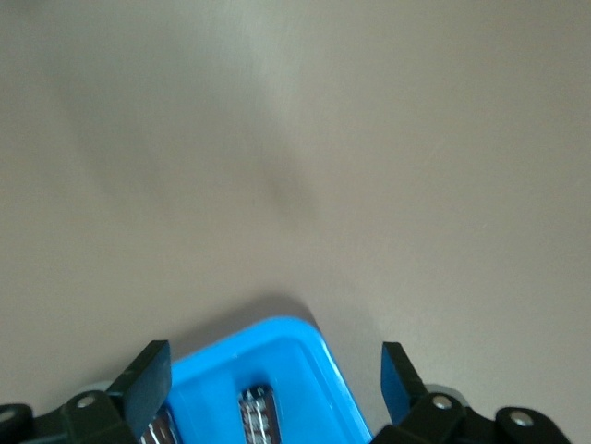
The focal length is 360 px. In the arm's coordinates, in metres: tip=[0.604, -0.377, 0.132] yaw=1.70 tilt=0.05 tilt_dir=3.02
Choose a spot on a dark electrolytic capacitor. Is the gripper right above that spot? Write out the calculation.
Dark electrolytic capacitor: pixel (257, 402)
Where the gripper would land: (284, 292)
Offset right in the image ≈ -0.021 m
Offset up in the image ≈ -0.078 m
Image right, in the arm's axes = (cos(yaw), sin(yaw)) = (cos(1.70), sin(1.70)) = (-0.129, 0.992)
Image up, in the arm's axes = (-sin(yaw), cos(yaw)) = (-0.992, -0.129)
Move = offset right · image right + offset up · image up = -0.021 · (-0.129, 0.992) + (-0.078) · (-0.992, -0.129) = (0.080, -0.011) m
Target = tip + move = (0.604, -0.377) + (0.080, -0.011) = (0.684, -0.388) m
Distance to move = √(0.080² + (-0.011)²) = 0.081 m
Lined up (within 0.02 m)? 0.081 ≥ 0.02, so no
